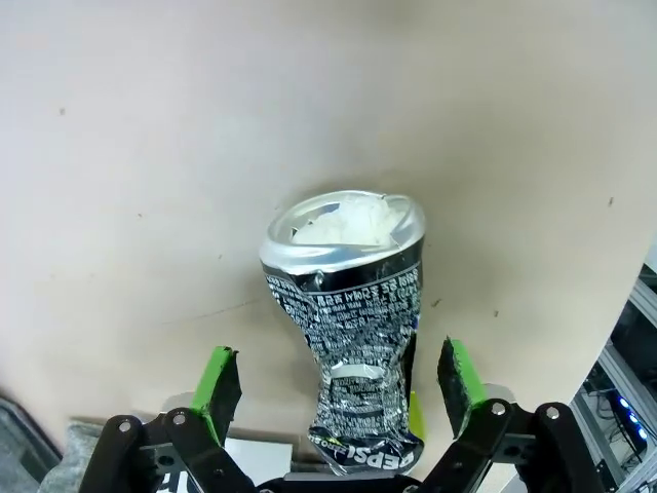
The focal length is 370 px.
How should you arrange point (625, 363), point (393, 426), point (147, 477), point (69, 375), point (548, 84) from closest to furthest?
point (147, 477)
point (548, 84)
point (393, 426)
point (69, 375)
point (625, 363)

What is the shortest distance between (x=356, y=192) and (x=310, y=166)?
2.6 centimetres

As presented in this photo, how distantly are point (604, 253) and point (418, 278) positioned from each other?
0.115 m

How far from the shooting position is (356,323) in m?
0.116

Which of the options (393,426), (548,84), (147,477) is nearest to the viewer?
(147,477)

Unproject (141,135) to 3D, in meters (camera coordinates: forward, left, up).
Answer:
(0.132, 0.076, 0.048)

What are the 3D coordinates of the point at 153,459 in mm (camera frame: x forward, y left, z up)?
(85, 49, -57)

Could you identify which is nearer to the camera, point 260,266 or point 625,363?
point 260,266

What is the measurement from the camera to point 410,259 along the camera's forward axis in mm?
109

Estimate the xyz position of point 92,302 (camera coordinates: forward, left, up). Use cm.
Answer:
(17.2, 12.7, -2.6)

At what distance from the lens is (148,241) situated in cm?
15.4

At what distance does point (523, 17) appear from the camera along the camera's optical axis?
0.352 ft

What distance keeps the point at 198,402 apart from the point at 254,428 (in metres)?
0.131

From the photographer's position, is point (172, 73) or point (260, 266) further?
point (260, 266)

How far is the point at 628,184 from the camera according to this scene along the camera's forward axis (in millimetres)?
134

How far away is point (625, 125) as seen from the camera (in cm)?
12.2

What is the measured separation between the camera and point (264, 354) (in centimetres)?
18.2

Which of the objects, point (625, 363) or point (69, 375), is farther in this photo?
point (625, 363)

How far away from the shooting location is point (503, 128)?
0.421 feet

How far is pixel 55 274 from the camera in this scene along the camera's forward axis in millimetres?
165

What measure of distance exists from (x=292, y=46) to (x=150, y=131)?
0.212 feet

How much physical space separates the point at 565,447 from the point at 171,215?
161 mm

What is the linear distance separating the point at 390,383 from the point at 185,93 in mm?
134
